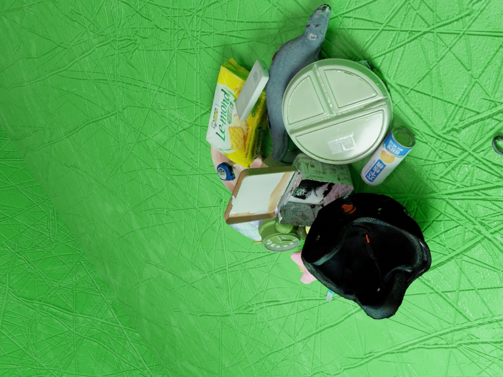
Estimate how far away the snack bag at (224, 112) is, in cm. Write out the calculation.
Edges: (248, 71), (230, 160)
Actual size parallel to the image plane ≈ 22.8 cm
Size in pixels = √((248 - 230)² + (160 - 71)²) = 91 px
Focal length ≈ 480 px
Depth = focal length · actual size / size in pixels = 480 · 22.8 / 91 = 120.3 cm
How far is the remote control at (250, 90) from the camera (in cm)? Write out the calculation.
Edges: (264, 65), (238, 116)
Actual size parallel to the image plane ≈ 13.0 cm
Size in pixels = √((264 - 238)² + (116 - 65)²) = 57 px
Depth = focal length · actual size / size in pixels = 480 · 13.0 / 57 = 109.5 cm
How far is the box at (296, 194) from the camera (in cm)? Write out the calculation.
Edges: (234, 188), (351, 191)
Actual size parallel to the image plane ≈ 26.4 cm
Size in pixels = √((351 - 234)² + (191 - 188)²) = 117 px
Depth = focal length · actual size / size in pixels = 480 · 26.4 / 117 = 108.3 cm
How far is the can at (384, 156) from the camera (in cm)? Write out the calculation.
Edges: (408, 130), (366, 183)
Actual size parallel to the image plane ≈ 13.8 cm
Size in pixels = √((408 - 366)² + (183 - 130)²) = 68 px
Depth = focal length · actual size / size in pixels = 480 · 13.8 / 68 = 97.4 cm
